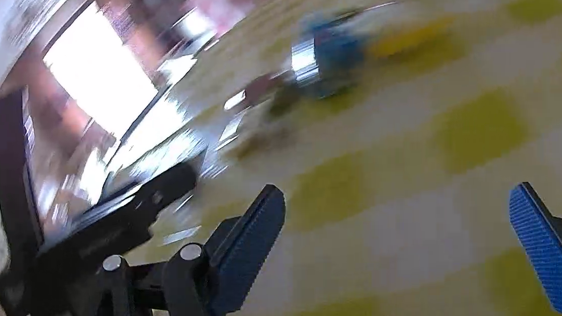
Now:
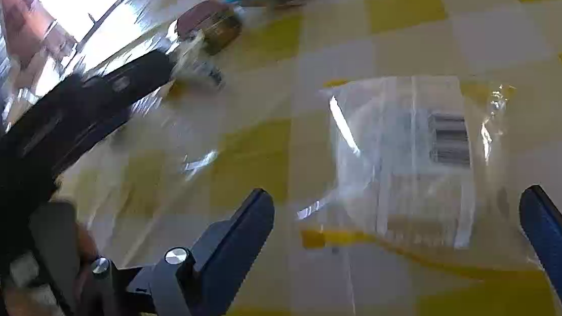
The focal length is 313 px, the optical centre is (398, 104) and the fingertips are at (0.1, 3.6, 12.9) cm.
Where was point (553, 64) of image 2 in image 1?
[559, 67]
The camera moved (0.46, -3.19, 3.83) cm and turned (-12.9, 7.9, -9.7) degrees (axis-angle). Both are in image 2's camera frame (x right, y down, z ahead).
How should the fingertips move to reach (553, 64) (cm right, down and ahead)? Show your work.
Match in image 1: (559, 67)
Lens distortion: too large to triangulate
Depth by eye ~ 17.3 cm
Right of the camera ~ 9.5 cm
Down from the camera ~ -2.4 cm
From the fingertips = (right, down, depth) - fingertips = (9.5, -2.4, 17.3) - (0.1, 3.6, 12.9) = (9.4, -6.0, 4.4) cm
Between the fingers? no
